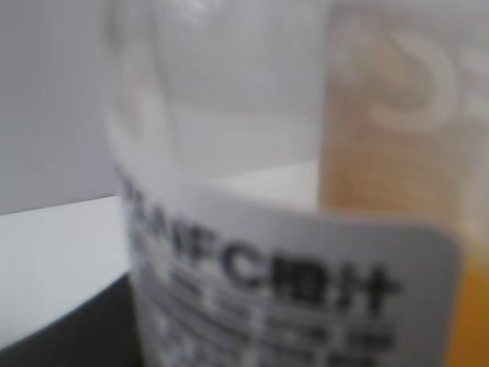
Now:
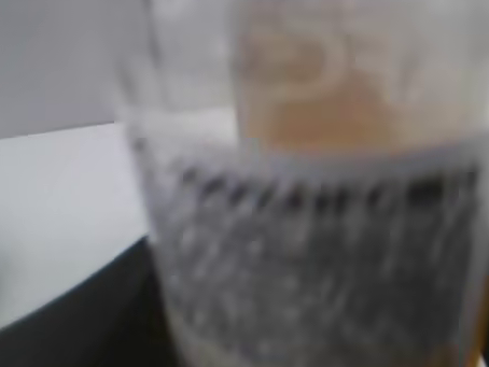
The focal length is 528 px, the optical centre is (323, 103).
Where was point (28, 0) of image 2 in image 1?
[46, 80]
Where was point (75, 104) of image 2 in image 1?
[88, 172]
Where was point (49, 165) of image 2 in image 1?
[64, 237]
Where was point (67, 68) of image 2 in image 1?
[80, 139]
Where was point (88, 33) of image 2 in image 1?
[101, 108]
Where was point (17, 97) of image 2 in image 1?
[34, 167]
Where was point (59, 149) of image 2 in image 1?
[74, 219]
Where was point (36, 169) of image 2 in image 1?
[52, 242]
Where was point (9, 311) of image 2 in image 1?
out of view
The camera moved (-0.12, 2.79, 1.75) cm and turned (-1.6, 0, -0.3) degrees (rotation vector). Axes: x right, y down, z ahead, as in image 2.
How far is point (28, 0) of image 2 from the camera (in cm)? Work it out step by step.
In image 1: (46, 80)
Lens distortion: small
Without the rotation = (46, 80) rotated by (1.6, 0, 0.3) degrees = (46, 64)
Parallax in y = 64 - 0 = 64 px
Pixels from centre = 64 - 103 = -39 px
Depth = (focal length · move down - pixels from centre · move ahead) / parallax = (528 · 2.79 - (-39) · 1.75) / 64 = (1473.12 - (-68.25)) / 64 = 1541.37 / 64 = 24.1 cm
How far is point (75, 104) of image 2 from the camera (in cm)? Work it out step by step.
In image 1: (88, 172)
Lens distortion: small
Without the rotation = (88, 172) rotated by (1.6, 0, 0.3) degrees = (88, 156)
Parallax in y = 156 - 104 = 52 px
Pixels from centre = 156 - 103 = 53 px
Depth = (focal length · move down - pixels from centre · move ahead) / parallax = (528 · 2.79 - 53 · 1.75) / 52 = (1473.12 - 92.75) / 52 = 1380.37 / 52 = 26.5 cm
